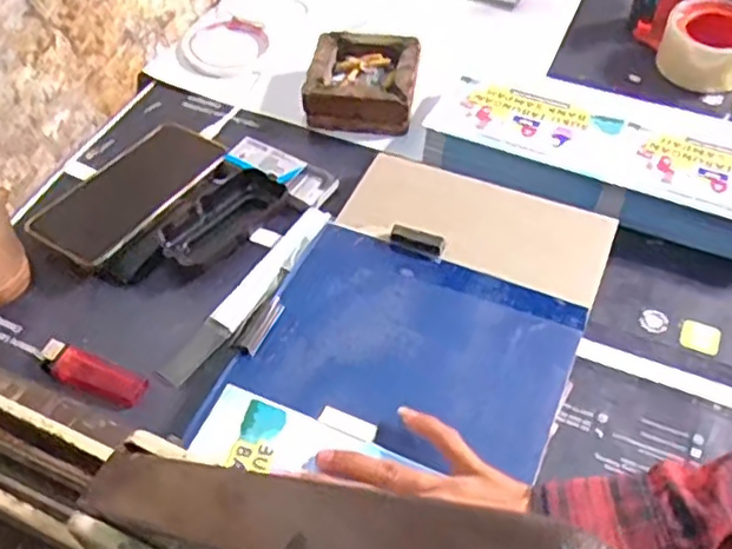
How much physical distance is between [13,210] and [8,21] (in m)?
0.16

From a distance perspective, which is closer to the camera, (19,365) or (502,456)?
(502,456)

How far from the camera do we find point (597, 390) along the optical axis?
1.594 feet

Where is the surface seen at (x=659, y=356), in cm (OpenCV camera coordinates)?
(20.9, 5.8, 50.0)

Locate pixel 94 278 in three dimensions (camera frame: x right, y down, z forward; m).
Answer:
(-0.211, 0.003, 0.546)

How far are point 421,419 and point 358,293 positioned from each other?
4.65 inches

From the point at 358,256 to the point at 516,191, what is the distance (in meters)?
0.14

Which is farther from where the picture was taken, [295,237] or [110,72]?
[110,72]

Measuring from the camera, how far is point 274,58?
2.379 feet

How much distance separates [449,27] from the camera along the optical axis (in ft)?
2.48

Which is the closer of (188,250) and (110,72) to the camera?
(188,250)

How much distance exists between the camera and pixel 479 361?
0.47m

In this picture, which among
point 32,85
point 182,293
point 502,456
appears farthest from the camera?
point 32,85

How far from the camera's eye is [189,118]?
2.233 ft

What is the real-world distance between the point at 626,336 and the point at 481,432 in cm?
14.3

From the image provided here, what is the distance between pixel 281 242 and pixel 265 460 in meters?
0.20

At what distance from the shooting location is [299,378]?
46.3cm

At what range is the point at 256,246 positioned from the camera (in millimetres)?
573

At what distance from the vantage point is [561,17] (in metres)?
0.74

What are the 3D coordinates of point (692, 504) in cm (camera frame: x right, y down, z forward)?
(15.1, 10.7, 32.5)

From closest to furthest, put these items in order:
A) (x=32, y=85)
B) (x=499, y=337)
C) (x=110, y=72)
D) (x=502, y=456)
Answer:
(x=502, y=456)
(x=499, y=337)
(x=32, y=85)
(x=110, y=72)

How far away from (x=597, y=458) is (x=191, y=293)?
1.029ft

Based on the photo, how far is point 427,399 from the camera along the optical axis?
458mm
